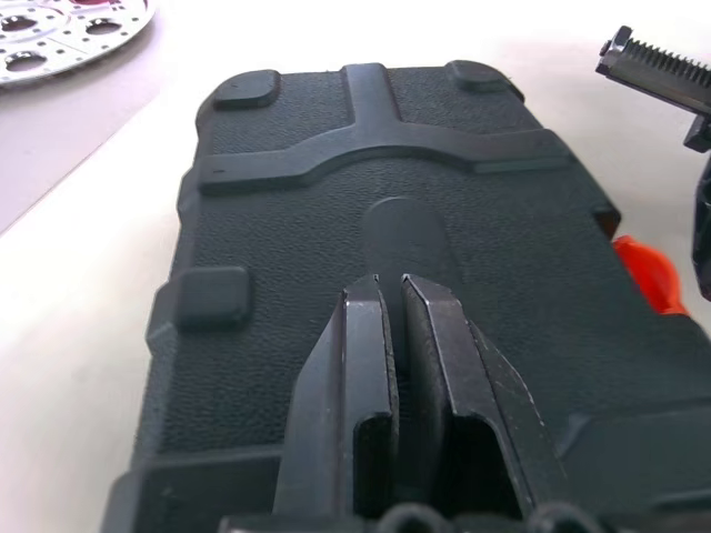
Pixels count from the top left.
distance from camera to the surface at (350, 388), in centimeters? It's about 6.2 cm away.
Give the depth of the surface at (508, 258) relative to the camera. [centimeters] Looks like 11.2 cm.
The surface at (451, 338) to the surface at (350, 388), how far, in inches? Just about 0.8 in.
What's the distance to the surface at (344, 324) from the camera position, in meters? The camera is 0.074 m from the surface at (344, 324).
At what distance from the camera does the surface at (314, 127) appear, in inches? It's about 5.6 in away.
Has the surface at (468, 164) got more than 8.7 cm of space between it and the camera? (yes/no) Yes
